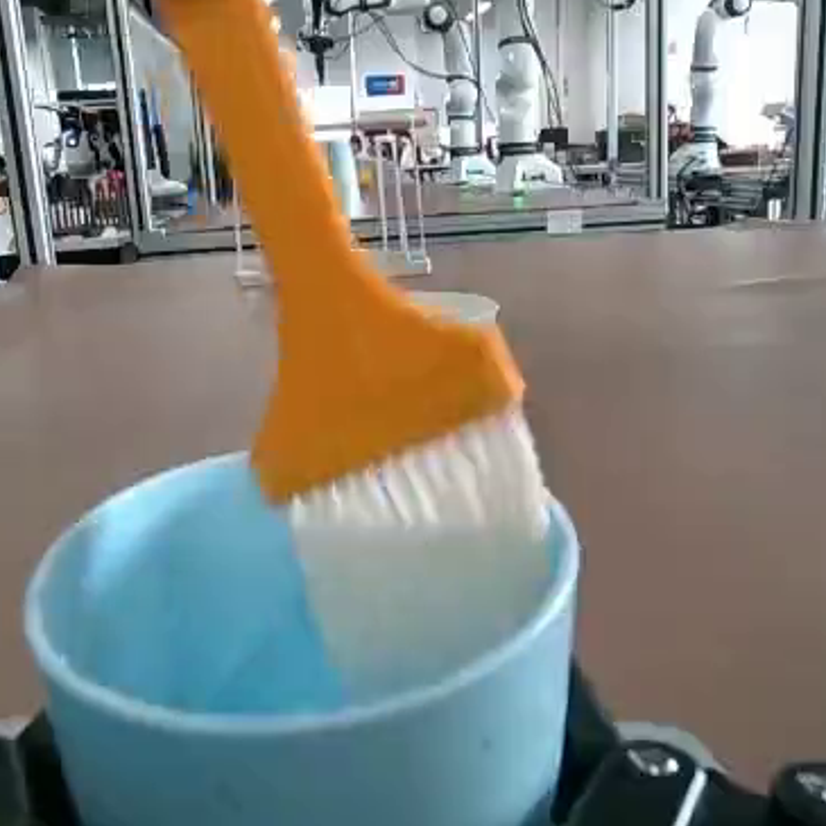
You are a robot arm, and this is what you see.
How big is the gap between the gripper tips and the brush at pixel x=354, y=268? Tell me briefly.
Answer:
Looks like 80 millimeters.
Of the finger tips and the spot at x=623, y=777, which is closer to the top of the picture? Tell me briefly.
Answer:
The finger tips are nearer the top of the picture than the spot at x=623, y=777.
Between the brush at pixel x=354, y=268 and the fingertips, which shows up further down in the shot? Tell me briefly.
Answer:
In the shot, the fingertips appear further down.
